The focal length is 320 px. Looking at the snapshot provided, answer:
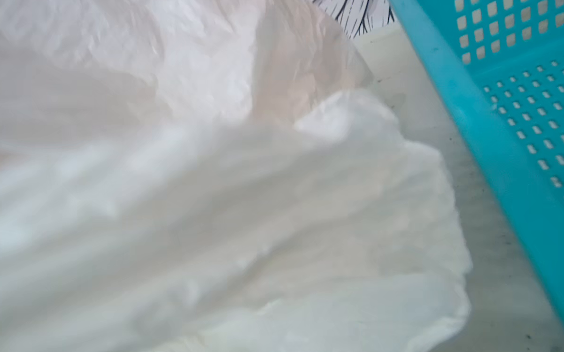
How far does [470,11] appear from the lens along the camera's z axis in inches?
10.86

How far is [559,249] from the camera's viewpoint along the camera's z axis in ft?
0.264

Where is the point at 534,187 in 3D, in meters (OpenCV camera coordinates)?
(0.071, 0.003, 0.093)

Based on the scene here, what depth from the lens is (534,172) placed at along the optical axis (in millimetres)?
96

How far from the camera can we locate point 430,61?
152 millimetres

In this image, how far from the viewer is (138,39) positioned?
130 millimetres

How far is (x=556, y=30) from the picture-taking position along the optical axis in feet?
0.894

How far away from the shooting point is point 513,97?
26.0 cm

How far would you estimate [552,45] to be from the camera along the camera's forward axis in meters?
0.276

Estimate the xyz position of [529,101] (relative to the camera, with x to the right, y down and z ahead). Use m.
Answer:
(0.183, -0.050, 0.252)

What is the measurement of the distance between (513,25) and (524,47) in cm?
2.0

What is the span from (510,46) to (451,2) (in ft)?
0.199

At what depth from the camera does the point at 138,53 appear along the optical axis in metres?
0.129

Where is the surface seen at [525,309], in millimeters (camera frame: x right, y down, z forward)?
(119, 62, 157)
